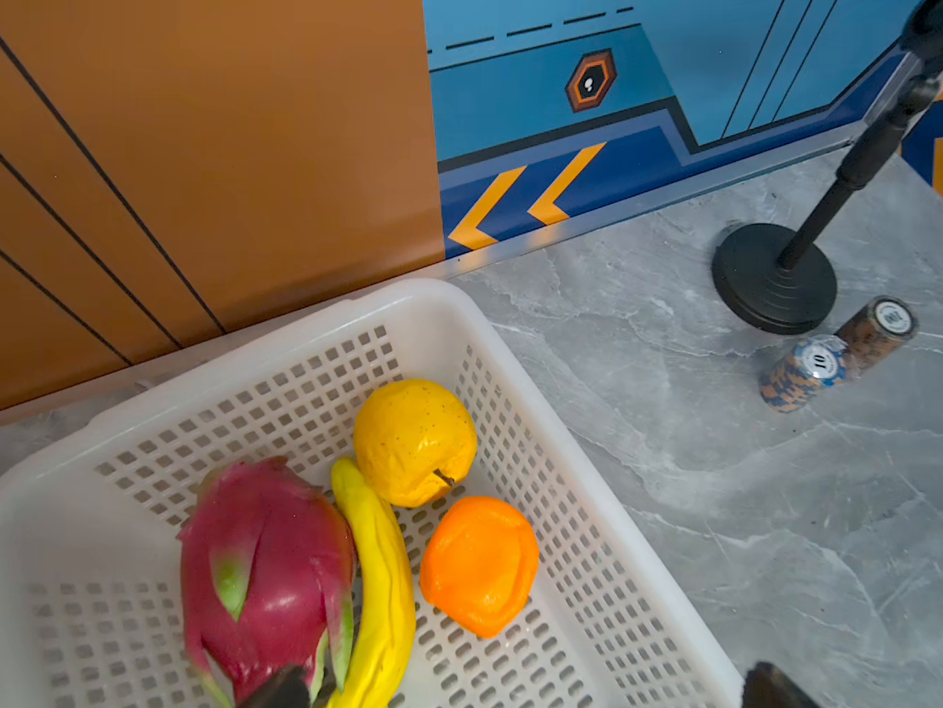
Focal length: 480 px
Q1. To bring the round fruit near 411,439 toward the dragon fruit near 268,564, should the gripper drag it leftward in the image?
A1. Yes.

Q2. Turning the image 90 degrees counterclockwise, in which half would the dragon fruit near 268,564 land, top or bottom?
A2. Bottom.

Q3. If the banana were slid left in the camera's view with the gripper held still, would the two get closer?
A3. No.

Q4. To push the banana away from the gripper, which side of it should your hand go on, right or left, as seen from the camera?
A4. Right.

